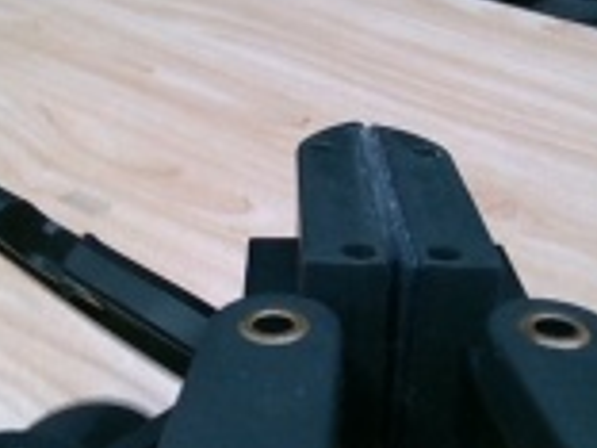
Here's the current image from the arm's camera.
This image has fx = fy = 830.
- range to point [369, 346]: 84 mm
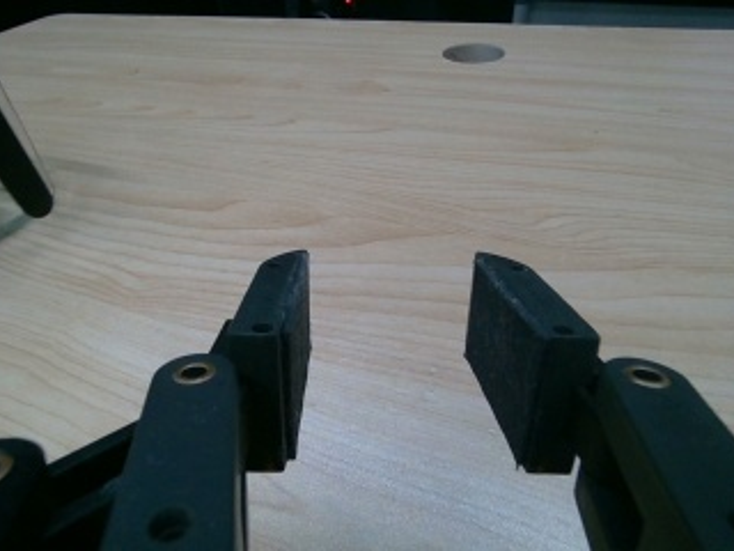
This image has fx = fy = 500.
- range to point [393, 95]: 351 mm
